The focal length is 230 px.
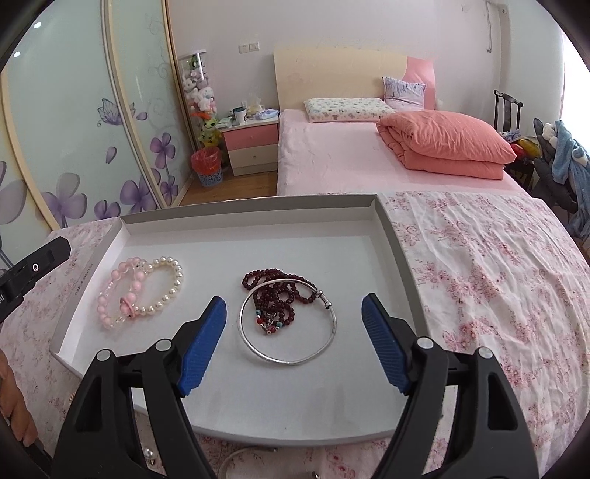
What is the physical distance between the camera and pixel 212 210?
0.24 meters

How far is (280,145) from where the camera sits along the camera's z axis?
4.127 feet

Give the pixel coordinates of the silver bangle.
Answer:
(288, 324)

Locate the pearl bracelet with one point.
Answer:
(168, 286)

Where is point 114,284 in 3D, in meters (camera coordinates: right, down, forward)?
(-0.206, 0.052, 0.197)

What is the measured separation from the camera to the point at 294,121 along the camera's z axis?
4.921 feet

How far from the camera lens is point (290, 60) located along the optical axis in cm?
144.1

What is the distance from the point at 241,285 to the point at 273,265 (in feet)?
0.11

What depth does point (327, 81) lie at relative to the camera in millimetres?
1556

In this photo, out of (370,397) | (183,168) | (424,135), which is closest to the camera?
(370,397)

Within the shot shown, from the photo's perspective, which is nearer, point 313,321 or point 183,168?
point 313,321

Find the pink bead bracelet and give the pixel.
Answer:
(118, 300)

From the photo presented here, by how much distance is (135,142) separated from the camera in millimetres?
1084

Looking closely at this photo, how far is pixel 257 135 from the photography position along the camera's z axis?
1631 millimetres

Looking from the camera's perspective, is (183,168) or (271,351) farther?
(183,168)

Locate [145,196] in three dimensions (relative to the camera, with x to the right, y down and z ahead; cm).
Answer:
(-99.6, -28.9, 127.3)

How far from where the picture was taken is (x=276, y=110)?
65.76 inches

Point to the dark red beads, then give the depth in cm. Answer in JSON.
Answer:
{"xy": [275, 295], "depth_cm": 17.3}

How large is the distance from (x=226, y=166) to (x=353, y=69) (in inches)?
56.34

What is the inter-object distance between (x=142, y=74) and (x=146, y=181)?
2.655 ft

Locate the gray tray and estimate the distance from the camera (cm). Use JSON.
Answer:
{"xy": [258, 212], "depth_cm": 23.6}

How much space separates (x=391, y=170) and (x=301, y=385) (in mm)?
984
